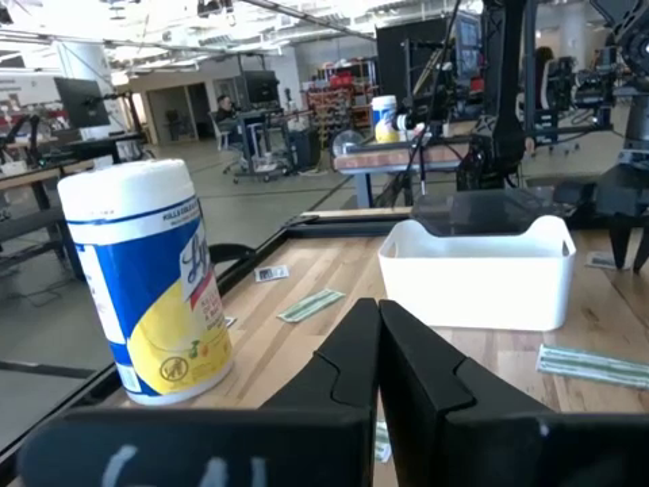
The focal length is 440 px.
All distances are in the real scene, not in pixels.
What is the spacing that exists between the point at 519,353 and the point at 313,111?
15.855ft

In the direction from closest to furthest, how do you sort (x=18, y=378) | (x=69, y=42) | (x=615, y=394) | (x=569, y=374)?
(x=615, y=394) → (x=569, y=374) → (x=18, y=378) → (x=69, y=42)

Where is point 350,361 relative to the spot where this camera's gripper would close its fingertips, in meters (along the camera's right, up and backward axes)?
(-0.011, 0.001, 0.037)

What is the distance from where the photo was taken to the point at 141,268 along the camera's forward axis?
1.167ft

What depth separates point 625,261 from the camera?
1.730 ft

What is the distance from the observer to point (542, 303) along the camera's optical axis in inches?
15.86

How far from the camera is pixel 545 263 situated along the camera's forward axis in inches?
15.25

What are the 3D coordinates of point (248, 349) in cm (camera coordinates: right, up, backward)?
(-8.2, -11.5, -47.8)

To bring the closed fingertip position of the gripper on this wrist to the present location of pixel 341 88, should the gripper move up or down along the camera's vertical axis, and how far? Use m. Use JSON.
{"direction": "up", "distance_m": 1.735}

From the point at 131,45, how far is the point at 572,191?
541.4 centimetres

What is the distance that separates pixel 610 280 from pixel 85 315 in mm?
2876

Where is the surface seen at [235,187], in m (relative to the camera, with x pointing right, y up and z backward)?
(-0.978, 0.622, -4.922)

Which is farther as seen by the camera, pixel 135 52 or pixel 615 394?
pixel 135 52

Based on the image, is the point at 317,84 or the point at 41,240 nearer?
the point at 41,240

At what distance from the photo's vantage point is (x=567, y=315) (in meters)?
0.440

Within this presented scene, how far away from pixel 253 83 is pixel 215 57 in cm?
56.9

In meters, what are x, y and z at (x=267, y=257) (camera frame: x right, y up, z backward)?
(-0.097, -0.024, -0.750)

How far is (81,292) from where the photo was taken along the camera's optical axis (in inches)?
120.91

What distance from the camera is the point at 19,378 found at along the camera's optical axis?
2135mm

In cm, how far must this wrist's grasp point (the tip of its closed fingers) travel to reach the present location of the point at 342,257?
58.8

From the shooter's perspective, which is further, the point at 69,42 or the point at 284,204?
the point at 69,42

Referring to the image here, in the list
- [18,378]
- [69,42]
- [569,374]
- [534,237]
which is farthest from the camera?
[69,42]

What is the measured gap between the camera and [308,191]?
4170 mm

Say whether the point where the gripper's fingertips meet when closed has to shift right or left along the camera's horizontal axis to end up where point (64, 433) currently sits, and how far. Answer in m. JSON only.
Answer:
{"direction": "left", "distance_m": 0.036}

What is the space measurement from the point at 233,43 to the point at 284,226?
15.882 ft

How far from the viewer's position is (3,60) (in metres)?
4.460

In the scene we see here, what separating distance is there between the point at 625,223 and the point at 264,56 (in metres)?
5.144
